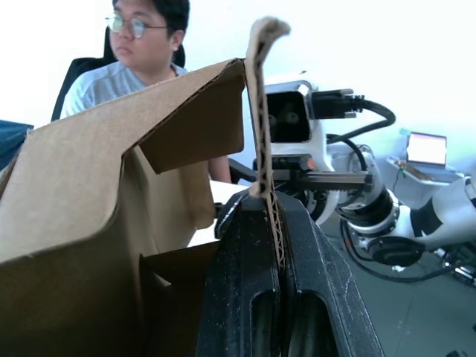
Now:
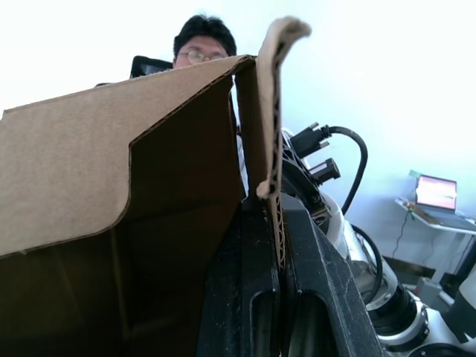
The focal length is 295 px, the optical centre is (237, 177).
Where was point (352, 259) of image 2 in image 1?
hidden
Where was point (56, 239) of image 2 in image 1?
on the gripper
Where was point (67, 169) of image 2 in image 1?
moved
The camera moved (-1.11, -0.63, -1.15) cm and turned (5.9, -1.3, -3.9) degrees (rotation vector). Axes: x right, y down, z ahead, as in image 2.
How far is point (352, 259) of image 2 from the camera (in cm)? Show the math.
Same point in image 1: hidden, so can't triangulate
Depth: about 26.0 cm
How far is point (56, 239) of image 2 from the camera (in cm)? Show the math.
Same point in image 1: it moves with the camera, so can't triangulate
Depth: about 5.8 cm
